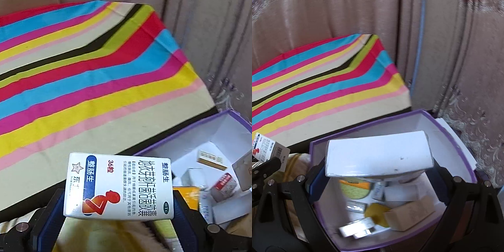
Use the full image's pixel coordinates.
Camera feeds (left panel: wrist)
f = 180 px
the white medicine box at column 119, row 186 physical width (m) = 0.039
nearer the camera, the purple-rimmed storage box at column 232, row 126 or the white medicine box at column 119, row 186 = white medicine box
